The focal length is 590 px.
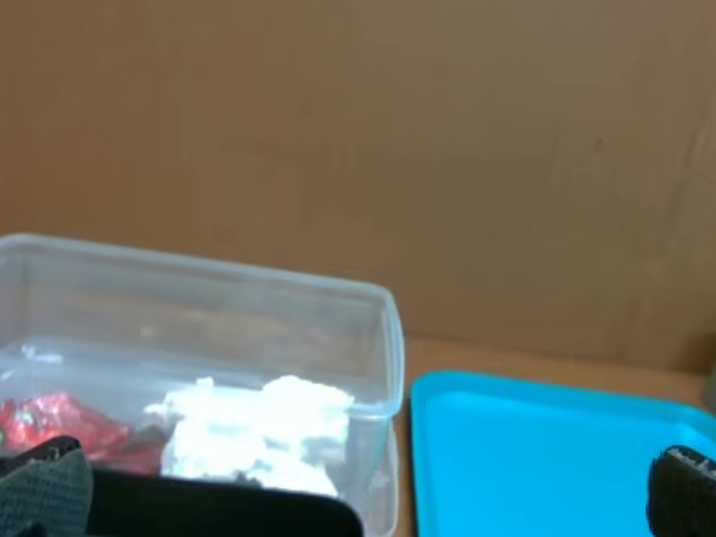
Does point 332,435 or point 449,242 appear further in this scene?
point 449,242

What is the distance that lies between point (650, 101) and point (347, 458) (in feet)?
1.512

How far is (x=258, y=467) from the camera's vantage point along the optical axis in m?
0.367

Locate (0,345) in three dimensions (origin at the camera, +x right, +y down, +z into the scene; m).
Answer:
(-0.284, 0.061, 0.471)

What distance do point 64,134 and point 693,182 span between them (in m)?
0.651

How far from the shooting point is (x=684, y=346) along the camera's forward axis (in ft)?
2.173

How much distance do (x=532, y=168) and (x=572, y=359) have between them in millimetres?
226

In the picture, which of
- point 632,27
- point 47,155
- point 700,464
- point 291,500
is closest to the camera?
point 700,464

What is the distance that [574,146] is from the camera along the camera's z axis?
586 millimetres

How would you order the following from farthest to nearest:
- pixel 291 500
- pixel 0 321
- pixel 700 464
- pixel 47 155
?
1. pixel 47 155
2. pixel 0 321
3. pixel 291 500
4. pixel 700 464

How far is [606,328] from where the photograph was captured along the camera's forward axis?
656 millimetres

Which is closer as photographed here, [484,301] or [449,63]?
[449,63]

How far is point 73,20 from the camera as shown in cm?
56.5

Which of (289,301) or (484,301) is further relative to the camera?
(484,301)

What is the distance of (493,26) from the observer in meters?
0.549

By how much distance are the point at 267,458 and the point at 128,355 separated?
7.90 inches

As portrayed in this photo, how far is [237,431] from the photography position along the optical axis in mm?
375

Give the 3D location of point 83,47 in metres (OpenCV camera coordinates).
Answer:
(-0.267, -0.216, 0.573)

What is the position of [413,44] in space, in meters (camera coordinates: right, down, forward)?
(0.054, -0.215, 0.557)

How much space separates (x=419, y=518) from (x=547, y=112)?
0.401 metres

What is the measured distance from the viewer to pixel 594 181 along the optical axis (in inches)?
23.50

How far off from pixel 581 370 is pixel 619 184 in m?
0.205

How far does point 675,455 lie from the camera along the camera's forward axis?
0.089 meters
